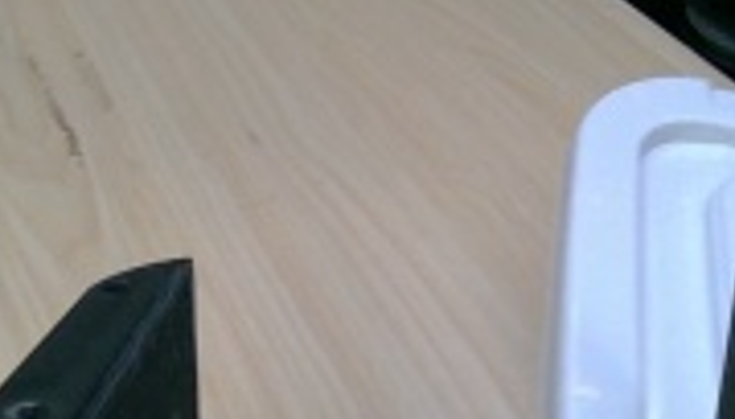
[request] How much distance separates the camera from the white lid at (x=650, y=273)?
[reply] around 8.0 inches
[request] The spot at pixel (x=650, y=322) — depth?
[reply] around 7.5 inches
[request] distance camera the spot at pixel (x=322, y=22)
[reply] around 20.6 inches
[request] Distance of the spot at pixel (x=585, y=55) from the lens?
[reply] around 20.0 inches
[request] How far into the scene is the spot at pixel (x=88, y=133), counting from the camera?
[reply] around 17.3 inches
[request] Is the spot at pixel (x=535, y=211) further back in the scene than the spot at pixel (x=593, y=125)?
[reply] yes
[request] The spot at pixel (x=527, y=392): more than 26 inches from the lens or not?
[reply] no
